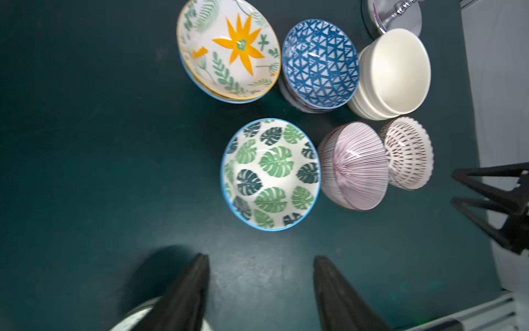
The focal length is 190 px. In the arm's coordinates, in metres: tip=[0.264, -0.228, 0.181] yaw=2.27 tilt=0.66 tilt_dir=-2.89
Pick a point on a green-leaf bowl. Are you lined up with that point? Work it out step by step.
Green-leaf bowl: at (270, 174)
Where the gripper would land if lowered straight down: (222, 214)
Error right in the picture ~ 0.063 m
Error up in the picture ~ 0.053 m
Picture right, in the arm's axes = (cos(yaw), sin(yaw)) = (cos(2.27), sin(2.27)) = (-0.644, 0.765)
Picture up, in the arm's axes = (-sin(yaw), cos(yaw)) = (-0.765, -0.644)
Move = error right * picture right + error up * picture up = 0.063 * (-0.644, 0.765) + 0.053 * (-0.765, -0.644) = (-0.081, 0.014) m
Goal = tip + move = (0.264, -0.228) + (-0.081, 0.014) = (0.183, -0.214) m
Length of the move = sqrt((-0.081)**2 + 0.014**2) = 0.082 m
Lined up (within 0.02 m)? 0.082 >= 0.02, so no
